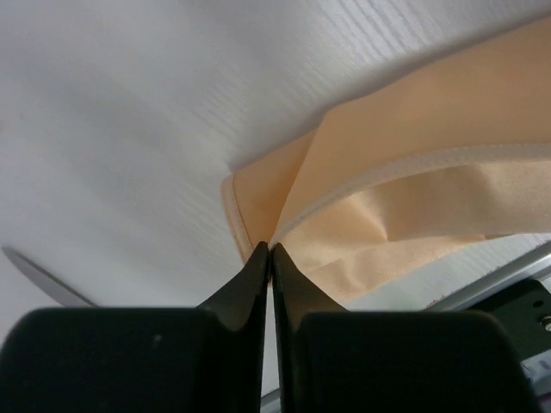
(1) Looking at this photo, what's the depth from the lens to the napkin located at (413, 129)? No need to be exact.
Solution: about 0.14 meters
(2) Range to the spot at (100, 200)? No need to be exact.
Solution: about 0.20 meters
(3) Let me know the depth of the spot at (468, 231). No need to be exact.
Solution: about 0.18 meters
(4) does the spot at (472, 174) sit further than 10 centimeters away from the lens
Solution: yes
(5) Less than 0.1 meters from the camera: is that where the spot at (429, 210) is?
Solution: no
